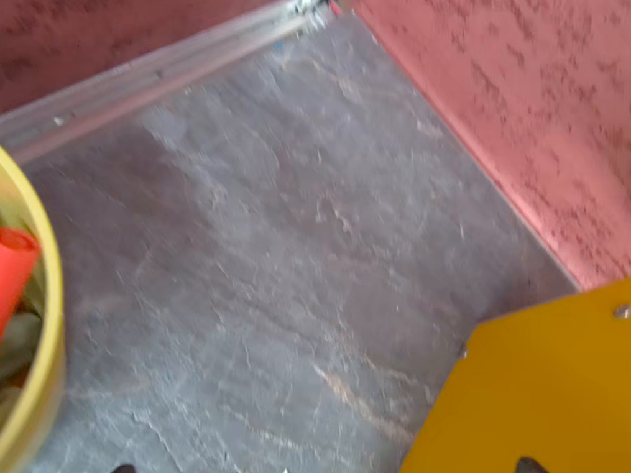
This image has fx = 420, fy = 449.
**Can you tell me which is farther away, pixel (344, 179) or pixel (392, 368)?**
It's pixel (344, 179).

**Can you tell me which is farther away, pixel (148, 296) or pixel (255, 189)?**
It's pixel (255, 189).

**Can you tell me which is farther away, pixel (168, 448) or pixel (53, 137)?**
It's pixel (53, 137).

